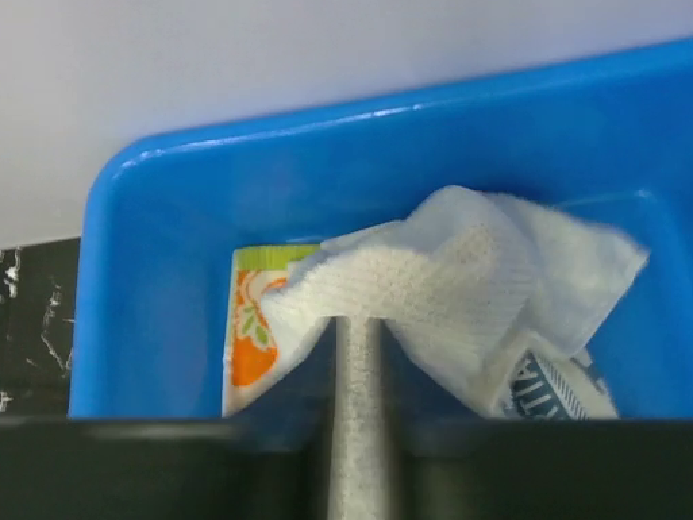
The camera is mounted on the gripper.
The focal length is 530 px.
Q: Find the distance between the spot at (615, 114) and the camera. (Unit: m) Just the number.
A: 0.289
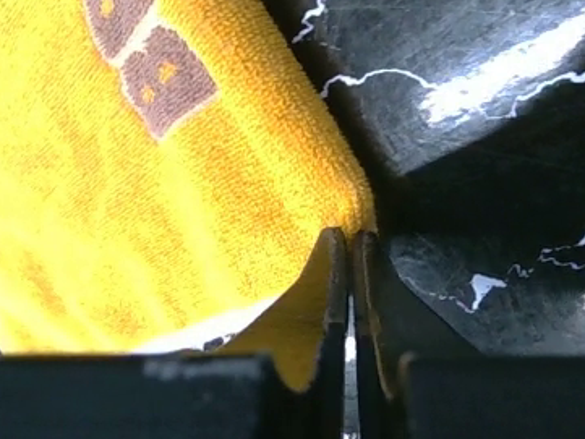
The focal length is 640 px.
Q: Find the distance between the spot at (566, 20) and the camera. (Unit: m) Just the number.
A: 0.105
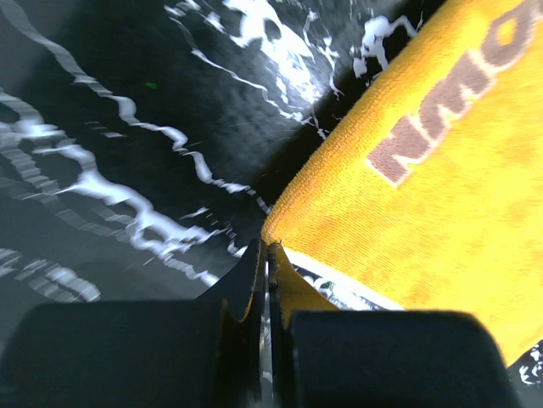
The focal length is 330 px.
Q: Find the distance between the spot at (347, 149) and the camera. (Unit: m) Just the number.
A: 0.128
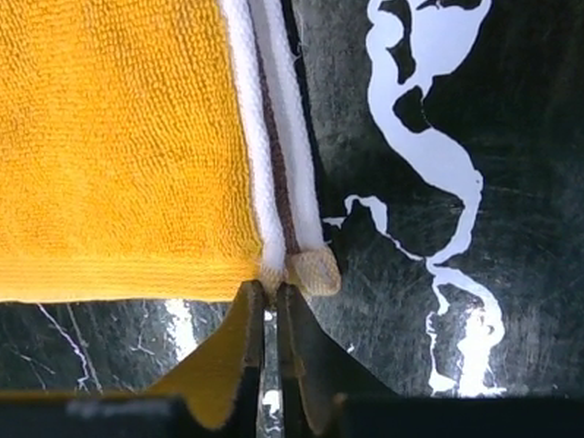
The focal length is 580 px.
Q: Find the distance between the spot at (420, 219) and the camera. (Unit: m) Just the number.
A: 0.137
